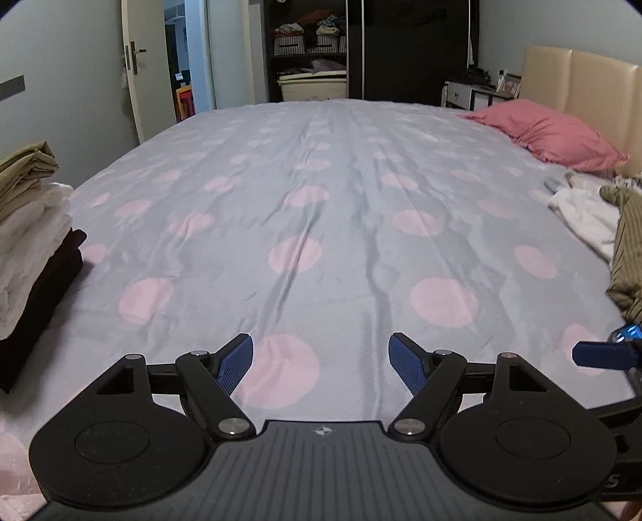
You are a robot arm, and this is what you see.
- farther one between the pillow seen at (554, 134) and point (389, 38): point (389, 38)
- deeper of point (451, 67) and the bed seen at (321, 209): point (451, 67)
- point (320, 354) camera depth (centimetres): 24
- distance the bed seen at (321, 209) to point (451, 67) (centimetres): 241
